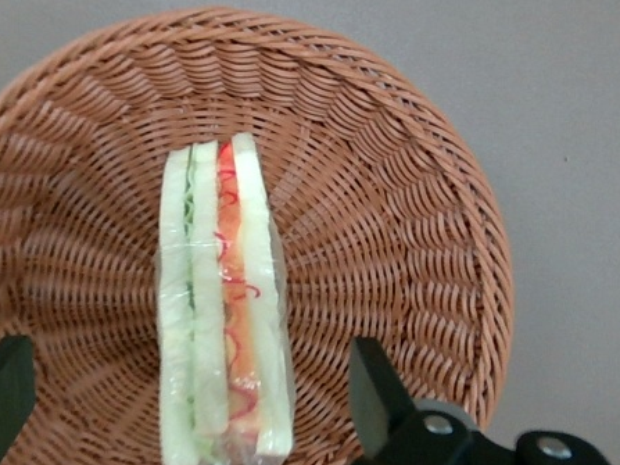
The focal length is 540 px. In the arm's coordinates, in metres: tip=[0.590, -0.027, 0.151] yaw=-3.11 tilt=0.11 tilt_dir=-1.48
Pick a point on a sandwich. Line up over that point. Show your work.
Sandwich: pixel (219, 307)
Spot straight below the gripper: (205, 297)
Offset right in the picture ~ 0.006 m
Offset up in the picture ~ -0.003 m
Picture right, in the arm's axes = (cos(yaw), sin(yaw)) = (cos(-3.11), sin(-3.11)) = (-1.000, -0.032)
Picture up, in the arm's axes = (-sin(yaw), cos(yaw)) = (0.032, -1.000)
Move = offset right * picture right + offset up * picture up = 0.006 * (-1.000, -0.032) + (-0.003) * (0.032, -1.000) = (-0.006, 0.003) m
Target = tip + move = (0.590, -0.027) + (-0.006, 0.003) = (0.584, -0.024) m
Distance to move = sqrt((-0.006)**2 + 0.003**2) = 0.007 m
Already lined up (within 0.02 m)? 0.007 < 0.02, so yes
